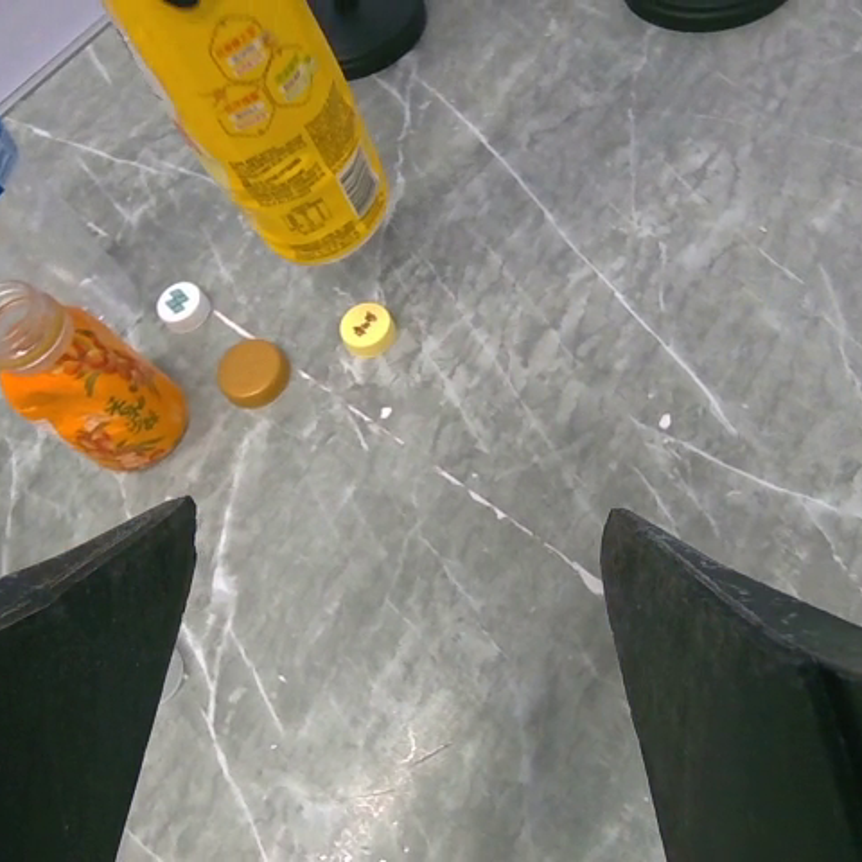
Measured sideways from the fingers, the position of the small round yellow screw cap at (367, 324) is 3.0cm to the left.
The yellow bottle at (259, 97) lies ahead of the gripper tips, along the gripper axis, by 18.2cm.
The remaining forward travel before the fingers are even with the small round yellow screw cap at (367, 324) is 21.5cm.
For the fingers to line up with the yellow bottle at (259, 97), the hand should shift 5.9cm to the left.
